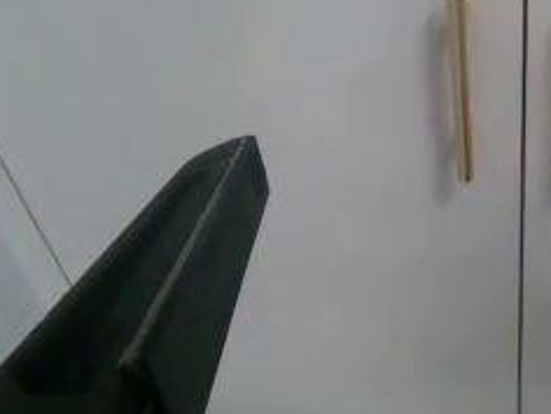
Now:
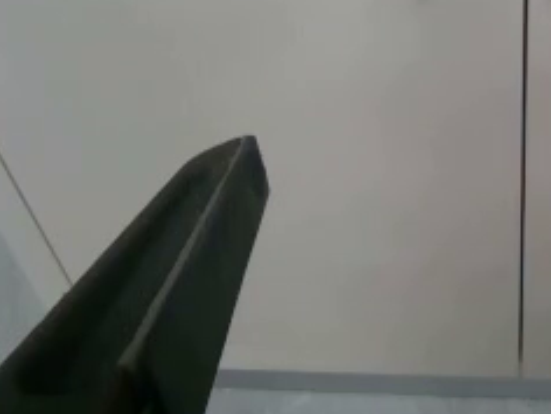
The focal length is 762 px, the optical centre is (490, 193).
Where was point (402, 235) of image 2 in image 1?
[419, 365]
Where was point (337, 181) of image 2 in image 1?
[365, 327]
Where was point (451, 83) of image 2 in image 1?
[461, 262]
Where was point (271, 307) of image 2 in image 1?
out of view
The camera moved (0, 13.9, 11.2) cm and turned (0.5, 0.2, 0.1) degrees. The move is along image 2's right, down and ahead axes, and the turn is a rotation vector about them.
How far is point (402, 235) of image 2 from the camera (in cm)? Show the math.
Same point in image 1: (419, 365)
Lens distortion: small
With the camera's turn undone = (419, 365) rotated by (-0.5, -0.2, -0.1) degrees = (416, 372)
Disparity in y = 372 − 235 = 137 px
Pixels from centre = 372 − 193 = 179 px
Depth = (focal length × move down − pixels from centre × move ahead) / disparity = (762 × 13.9 − 179 × 11.2) / 137 = (10591.8 − 2004.8) / 137 = 8587 / 137 = 62.7 cm
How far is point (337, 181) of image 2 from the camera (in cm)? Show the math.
Same point in image 1: (365, 327)
Lens distortion: small
With the camera's turn undone = (365, 327) rotated by (-0.5, -0.2, -0.1) degrees = (362, 334)
Disparity in y = 334 − 181 = 153 px
Pixels from centre = 334 − 193 = 141 px
Depth = (focal length × move down − pixels from centre × move ahead) / disparity = (762 × 13.9 − 141 × 11.2) / 153 = (10591.8 − 1579.2) / 153 = 9012.6 / 153 = 58.9 cm
